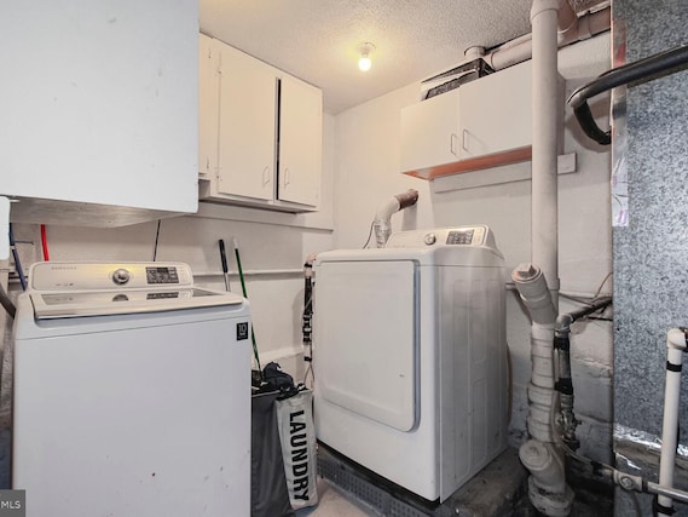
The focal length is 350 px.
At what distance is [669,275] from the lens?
960mm

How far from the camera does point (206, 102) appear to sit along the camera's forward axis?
6.76ft

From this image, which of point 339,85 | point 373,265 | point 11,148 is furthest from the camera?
point 339,85

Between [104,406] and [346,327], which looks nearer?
[104,406]

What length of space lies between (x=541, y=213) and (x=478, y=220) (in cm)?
61

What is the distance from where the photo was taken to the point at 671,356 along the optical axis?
2.98 feet

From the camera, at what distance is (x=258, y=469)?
5.41ft

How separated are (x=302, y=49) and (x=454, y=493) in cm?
267

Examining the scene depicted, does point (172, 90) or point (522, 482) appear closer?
point (172, 90)

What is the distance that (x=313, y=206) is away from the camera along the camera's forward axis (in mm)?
2687

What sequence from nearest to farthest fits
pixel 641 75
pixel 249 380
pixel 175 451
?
1. pixel 641 75
2. pixel 175 451
3. pixel 249 380

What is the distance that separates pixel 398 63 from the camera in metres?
2.46

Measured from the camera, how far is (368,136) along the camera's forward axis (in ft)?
10.00

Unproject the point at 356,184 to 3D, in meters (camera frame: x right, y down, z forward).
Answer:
(0.10, -0.67, 3.15)

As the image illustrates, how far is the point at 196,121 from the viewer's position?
991mm

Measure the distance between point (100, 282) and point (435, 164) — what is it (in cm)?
200

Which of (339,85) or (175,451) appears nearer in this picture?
(175,451)

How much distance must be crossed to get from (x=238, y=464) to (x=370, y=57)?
248cm

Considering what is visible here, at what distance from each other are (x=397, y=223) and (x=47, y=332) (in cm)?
236

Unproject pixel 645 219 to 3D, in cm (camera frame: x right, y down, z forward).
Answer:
(83, -11, 99)

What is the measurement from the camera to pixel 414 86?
2731 millimetres

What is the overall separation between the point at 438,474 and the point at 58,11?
1999 mm

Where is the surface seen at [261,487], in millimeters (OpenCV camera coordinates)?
(-398, 1099, 1647)
